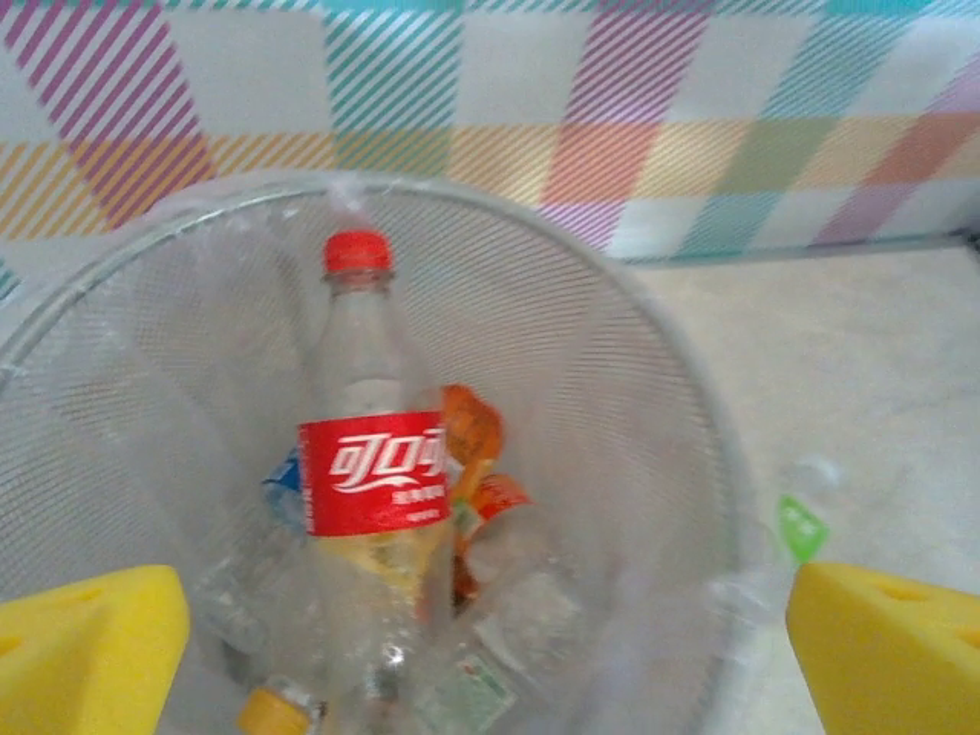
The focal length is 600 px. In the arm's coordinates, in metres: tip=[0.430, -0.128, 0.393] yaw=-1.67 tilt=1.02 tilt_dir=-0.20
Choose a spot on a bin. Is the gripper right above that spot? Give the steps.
Bin: pixel (628, 352)
Going straight down, the gripper lands at: (399, 709)
Offset right in the picture ≈ 0.079 m
Offset up in the picture ≈ 0.121 m
Picture right, in the arm's axes = (cos(yaw), sin(yaw)) = (cos(-1.67), sin(-1.67)) = (-0.099, -0.995)
Picture up, in the arm's axes = (-sin(yaw), cos(yaw)) = (0.995, -0.099)
Move = offset right × picture right + offset up × picture up = 0.079 × (-0.099, -0.995) + 0.121 × (0.995, -0.099) = (0.113, -0.091) m
Target = tip + move = (0.430, -0.128) + (0.113, -0.091) = (0.543, -0.219) m
Distance to move = √(0.113² + (-0.091)²) = 0.145 m
Lined up (within 0.02 m)? 0.145 ≥ 0.02, so no
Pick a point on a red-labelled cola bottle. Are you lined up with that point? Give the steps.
Red-labelled cola bottle: pixel (372, 475)
Going straight down, the gripper lands at: (399, 709)
Offset right in the picture ≈ -0.024 m
Offset up in the picture ≈ 0.068 m
Picture right, in the arm's axes = (cos(yaw), sin(yaw)) = (cos(-1.67), sin(-1.67)) = (-0.099, -0.995)
Picture up, in the arm's axes = (-sin(yaw), cos(yaw)) = (0.995, -0.099)
Move = offset right × picture right + offset up × picture up = -0.024 × (-0.099, -0.995) + 0.068 × (0.995, -0.099) = (0.070, 0.017) m
Target = tip + move = (0.430, -0.128) + (0.070, 0.017) = (0.500, -0.111) m
Distance to move = √(0.070² + 0.017²) = 0.072 m
Lined up (within 0.02 m)? 0.072 ≥ 0.02, so no
